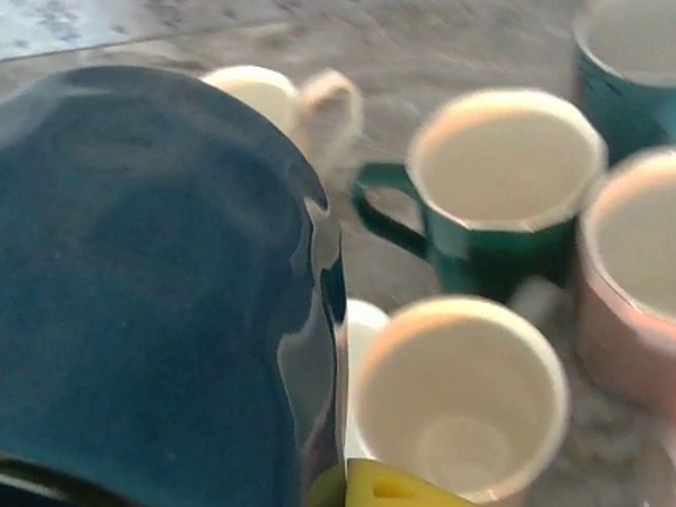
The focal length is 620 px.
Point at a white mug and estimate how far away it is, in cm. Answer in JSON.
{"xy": [459, 401], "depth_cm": 29.6}
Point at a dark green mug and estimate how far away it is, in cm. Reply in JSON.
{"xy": [499, 171], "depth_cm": 28.0}
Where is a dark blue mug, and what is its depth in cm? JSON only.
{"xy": [83, 309], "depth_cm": 6.4}
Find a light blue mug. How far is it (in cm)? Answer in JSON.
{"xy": [667, 41], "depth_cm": 31.3}
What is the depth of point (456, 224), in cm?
26.4
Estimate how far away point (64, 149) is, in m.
0.082
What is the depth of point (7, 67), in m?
0.645
